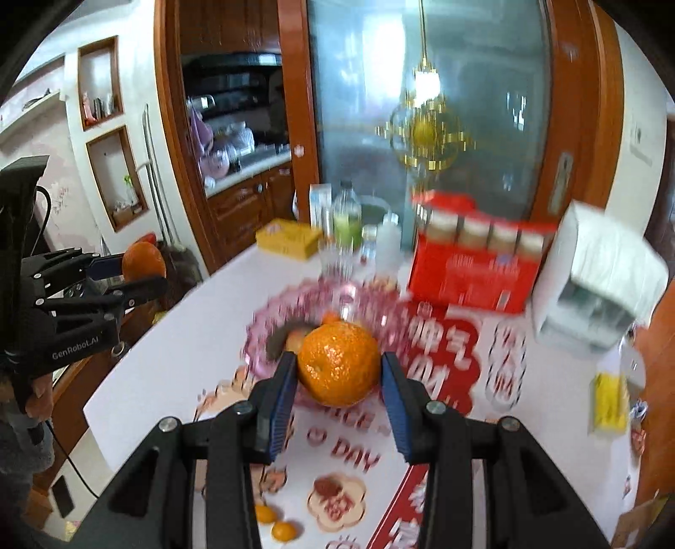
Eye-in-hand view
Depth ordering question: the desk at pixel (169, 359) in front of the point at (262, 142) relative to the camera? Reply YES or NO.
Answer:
YES.
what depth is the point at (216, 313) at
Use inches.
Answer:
22.0
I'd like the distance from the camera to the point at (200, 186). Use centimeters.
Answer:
112.7
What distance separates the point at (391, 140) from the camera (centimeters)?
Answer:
56.8
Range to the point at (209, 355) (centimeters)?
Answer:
46.9
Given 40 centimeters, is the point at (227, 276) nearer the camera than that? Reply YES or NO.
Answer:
NO.
